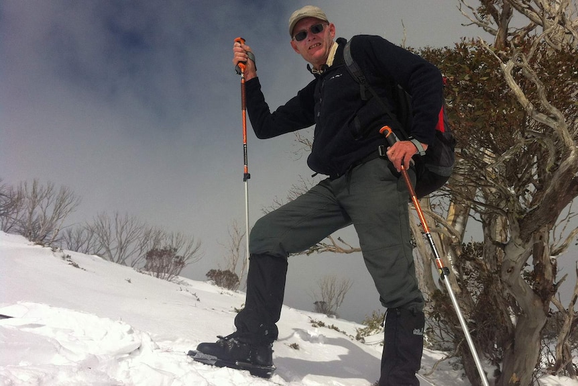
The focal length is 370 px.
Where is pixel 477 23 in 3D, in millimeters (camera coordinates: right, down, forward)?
(3318, -2982, 6500)

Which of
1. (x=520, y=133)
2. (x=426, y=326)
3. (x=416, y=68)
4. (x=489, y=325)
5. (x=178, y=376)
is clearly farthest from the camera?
(x=426, y=326)

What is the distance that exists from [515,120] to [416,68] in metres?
2.53

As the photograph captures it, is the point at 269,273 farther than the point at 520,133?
No

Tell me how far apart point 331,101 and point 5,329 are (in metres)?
2.12

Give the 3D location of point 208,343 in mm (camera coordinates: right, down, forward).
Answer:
(-449, 842, 2072)

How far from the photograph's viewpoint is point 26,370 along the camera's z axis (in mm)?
1357

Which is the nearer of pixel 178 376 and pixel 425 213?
pixel 178 376

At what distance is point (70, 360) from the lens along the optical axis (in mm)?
1711

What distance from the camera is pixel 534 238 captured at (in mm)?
4391

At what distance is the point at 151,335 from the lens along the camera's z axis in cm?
269

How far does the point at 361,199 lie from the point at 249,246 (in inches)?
29.6

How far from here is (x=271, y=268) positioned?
2158 mm

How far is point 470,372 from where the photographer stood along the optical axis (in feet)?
17.5

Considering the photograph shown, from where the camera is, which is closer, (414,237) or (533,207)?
(533,207)

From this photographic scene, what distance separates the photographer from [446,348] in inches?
242

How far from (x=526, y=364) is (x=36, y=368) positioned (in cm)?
538

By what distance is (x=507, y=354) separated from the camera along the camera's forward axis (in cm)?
497

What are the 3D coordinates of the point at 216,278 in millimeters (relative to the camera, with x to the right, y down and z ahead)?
(-3634, 4327, 18641)

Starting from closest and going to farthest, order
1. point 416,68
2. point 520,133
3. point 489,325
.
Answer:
point 416,68, point 520,133, point 489,325

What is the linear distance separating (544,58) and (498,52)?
1.54 ft

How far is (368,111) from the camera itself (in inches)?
81.3

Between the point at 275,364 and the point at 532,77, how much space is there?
3.55 metres
